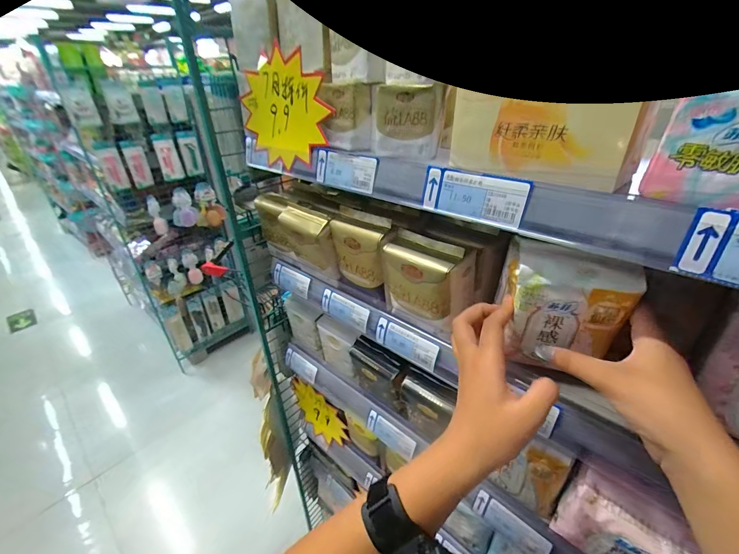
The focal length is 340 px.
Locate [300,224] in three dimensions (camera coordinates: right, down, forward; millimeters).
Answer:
(-94, -72, 469)

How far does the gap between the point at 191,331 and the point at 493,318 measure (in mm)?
2118

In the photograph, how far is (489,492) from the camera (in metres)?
0.447

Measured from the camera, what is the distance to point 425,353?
0.411m

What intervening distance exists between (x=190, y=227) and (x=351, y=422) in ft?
5.467

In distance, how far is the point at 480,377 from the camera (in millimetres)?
279

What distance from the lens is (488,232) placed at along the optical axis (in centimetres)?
40.7

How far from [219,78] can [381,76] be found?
0.286 meters

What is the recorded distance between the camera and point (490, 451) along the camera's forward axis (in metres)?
0.250

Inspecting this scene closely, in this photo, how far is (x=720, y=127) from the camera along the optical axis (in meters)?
0.188

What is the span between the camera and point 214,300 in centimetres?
208.8

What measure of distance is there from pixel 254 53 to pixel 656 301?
56.3 centimetres

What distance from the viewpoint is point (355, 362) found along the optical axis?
529 millimetres

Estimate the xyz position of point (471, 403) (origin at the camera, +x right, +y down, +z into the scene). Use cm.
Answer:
(8.2, 10.2, 27.7)

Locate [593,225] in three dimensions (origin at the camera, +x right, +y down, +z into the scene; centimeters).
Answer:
(15.9, -3.7, 24.3)

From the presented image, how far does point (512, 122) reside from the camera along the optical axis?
259 millimetres

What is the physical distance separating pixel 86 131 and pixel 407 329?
1819mm

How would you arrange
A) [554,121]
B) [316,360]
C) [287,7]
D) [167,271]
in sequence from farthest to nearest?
[167,271] → [316,360] → [287,7] → [554,121]

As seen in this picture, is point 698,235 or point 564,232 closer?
point 698,235

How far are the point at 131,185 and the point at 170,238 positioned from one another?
0.334m

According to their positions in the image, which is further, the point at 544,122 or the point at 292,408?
the point at 292,408

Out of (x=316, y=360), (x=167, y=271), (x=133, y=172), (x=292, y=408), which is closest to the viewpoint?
(x=316, y=360)
